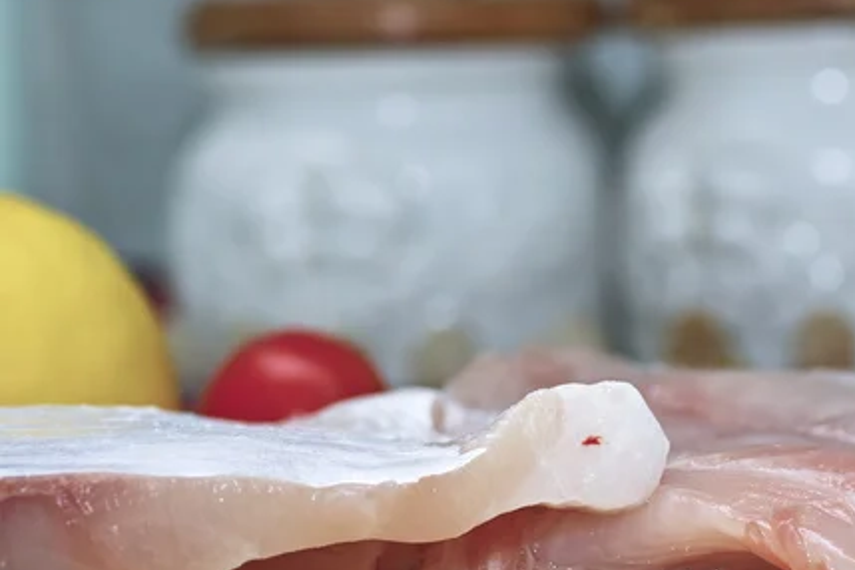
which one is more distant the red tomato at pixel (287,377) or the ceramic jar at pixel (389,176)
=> the ceramic jar
